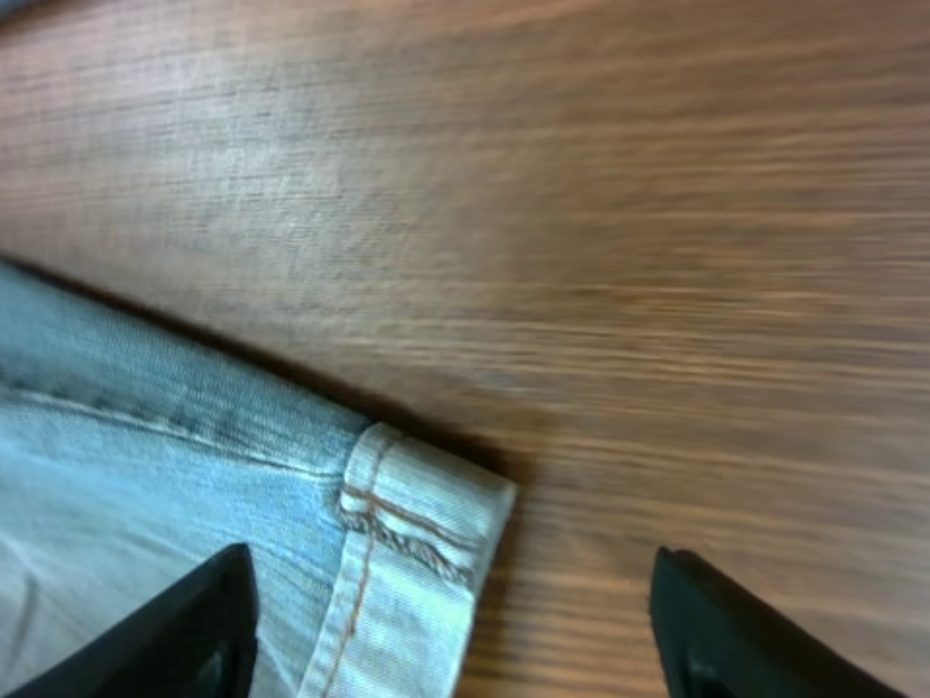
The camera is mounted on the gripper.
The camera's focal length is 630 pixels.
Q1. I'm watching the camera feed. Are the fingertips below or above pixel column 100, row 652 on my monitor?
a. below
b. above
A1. b

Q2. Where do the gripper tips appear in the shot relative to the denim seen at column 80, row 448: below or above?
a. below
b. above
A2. a

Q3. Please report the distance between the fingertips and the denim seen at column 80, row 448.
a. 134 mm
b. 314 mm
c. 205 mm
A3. a

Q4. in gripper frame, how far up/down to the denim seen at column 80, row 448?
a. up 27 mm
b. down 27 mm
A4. b

